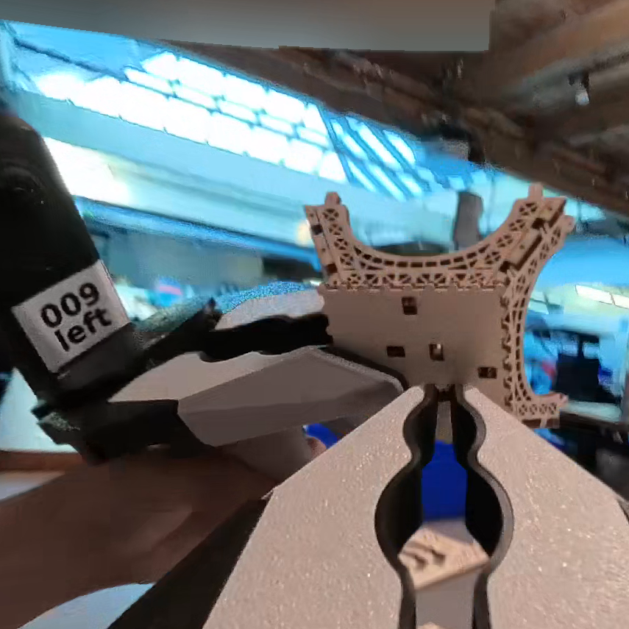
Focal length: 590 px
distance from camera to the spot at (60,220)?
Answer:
About 0.249 m
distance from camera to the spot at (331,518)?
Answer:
About 0.087 m
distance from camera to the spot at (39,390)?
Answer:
About 0.251 m
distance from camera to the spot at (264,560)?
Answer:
About 0.081 m
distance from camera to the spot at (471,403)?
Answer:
About 0.116 m
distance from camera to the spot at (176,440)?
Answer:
About 0.179 m
